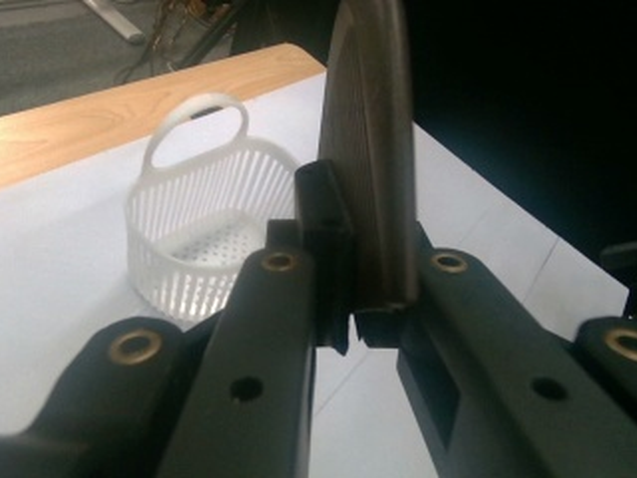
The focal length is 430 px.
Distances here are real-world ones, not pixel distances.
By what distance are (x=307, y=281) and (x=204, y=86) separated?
20.60 inches

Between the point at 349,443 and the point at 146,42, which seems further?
the point at 146,42

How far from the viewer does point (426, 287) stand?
0.253 ft

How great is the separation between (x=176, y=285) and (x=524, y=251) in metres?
0.43

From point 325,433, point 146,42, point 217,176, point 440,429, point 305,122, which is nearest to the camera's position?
point 440,429

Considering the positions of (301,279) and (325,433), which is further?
(325,433)

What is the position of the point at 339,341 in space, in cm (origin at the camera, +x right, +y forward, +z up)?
(0.4, 9.1, -2.2)

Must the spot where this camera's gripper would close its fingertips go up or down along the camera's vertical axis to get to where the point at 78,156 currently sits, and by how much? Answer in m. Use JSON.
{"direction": "up", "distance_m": 0.074}

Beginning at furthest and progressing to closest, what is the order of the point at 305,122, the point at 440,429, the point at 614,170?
the point at 614,170, the point at 305,122, the point at 440,429

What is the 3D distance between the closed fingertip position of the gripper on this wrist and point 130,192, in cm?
20.3

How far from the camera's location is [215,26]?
4.785 feet

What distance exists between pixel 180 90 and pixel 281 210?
0.26 m

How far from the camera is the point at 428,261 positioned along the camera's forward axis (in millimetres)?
83

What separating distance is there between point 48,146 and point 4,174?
49mm

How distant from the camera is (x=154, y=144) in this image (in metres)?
0.26

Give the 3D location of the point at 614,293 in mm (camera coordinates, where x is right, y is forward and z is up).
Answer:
(373, 548, -69)

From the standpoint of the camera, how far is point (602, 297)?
1.758 feet

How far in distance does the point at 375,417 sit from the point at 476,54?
638 millimetres

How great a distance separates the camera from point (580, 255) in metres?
0.57

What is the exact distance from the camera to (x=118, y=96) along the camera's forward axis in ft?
1.55

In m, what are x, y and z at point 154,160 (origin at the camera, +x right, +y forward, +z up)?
(-0.159, 0.414, 0.076)

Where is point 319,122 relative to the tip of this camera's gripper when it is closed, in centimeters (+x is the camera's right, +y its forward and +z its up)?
(-0.2, 43.9, 14.3)

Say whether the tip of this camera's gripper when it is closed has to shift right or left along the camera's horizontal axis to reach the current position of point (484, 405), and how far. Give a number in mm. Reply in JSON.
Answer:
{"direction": "right", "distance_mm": 19}

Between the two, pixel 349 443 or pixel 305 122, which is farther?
pixel 305 122

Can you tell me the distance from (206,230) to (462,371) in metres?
0.34

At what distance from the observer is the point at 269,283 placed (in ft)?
0.25

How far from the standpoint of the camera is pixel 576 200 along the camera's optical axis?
79.1 centimetres
